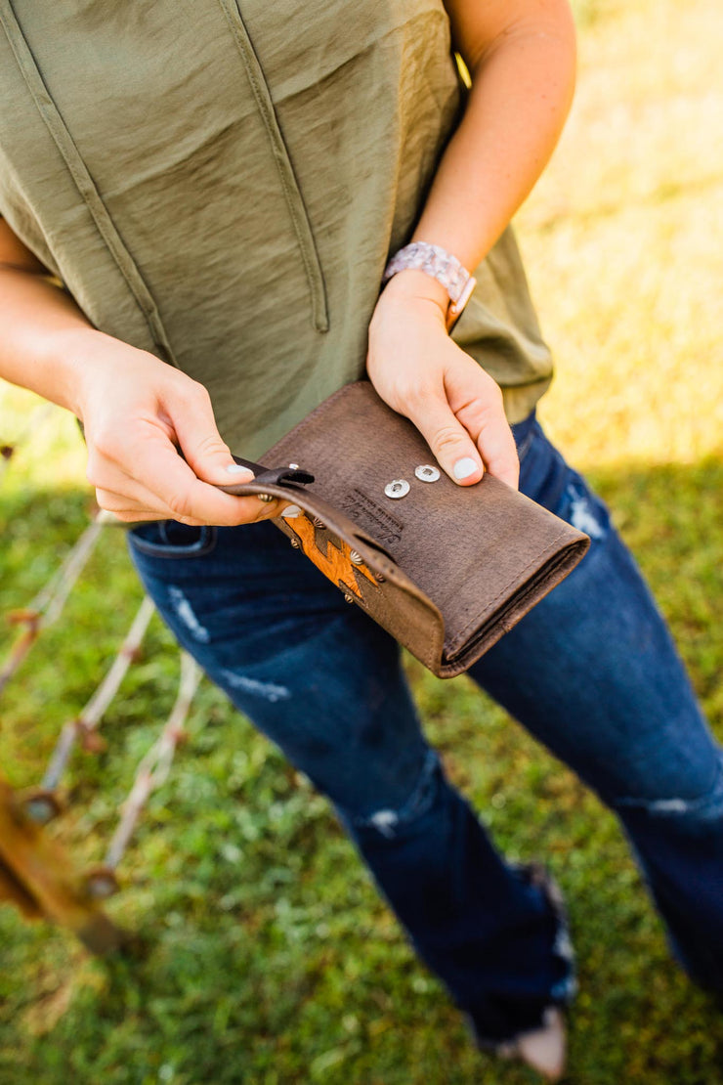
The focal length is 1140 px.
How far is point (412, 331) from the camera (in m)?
0.704
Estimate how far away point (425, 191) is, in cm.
77.1
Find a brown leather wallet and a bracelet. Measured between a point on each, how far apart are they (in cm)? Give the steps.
Brown leather wallet: pixel (413, 531), depth ≈ 68.2 cm
Bracelet: pixel (437, 270), depth ≈ 72.8 cm
Offset across the image ≈ 16.7 cm
Depth offset = 72.8 - 68.2 = 4.6 cm
Total distance = sqrt(offset across the image^2 + depth offset^2) = sqrt(16.7^2 + 4.6^2) = 17.3 cm
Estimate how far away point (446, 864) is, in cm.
100.3
